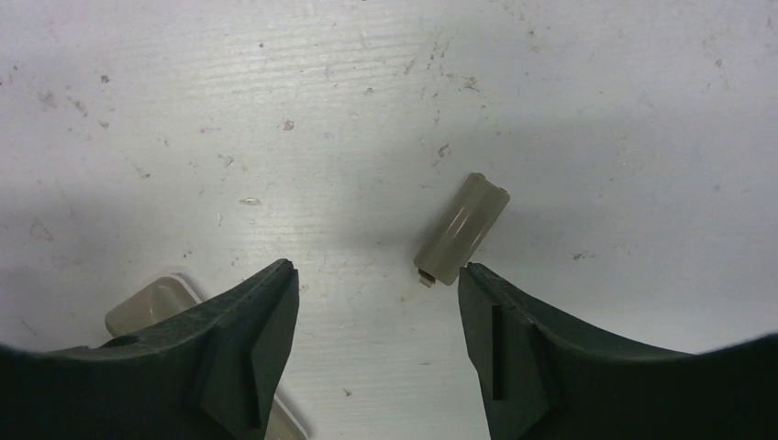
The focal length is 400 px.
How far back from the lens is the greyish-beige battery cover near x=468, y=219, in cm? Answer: 20.0 centimetres
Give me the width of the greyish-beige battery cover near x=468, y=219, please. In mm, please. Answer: 23 millimetres
